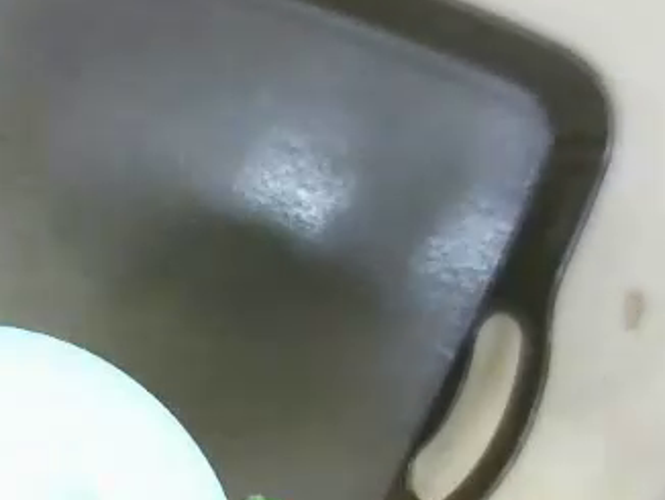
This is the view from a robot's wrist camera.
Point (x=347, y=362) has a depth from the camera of 29.9 centimeters.
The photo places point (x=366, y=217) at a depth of 29.0 centimeters.
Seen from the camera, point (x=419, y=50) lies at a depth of 27.8 centimeters.
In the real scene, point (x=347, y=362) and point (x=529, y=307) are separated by 7.7 centimeters, point to point.
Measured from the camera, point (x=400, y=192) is 28.8 centimeters away.
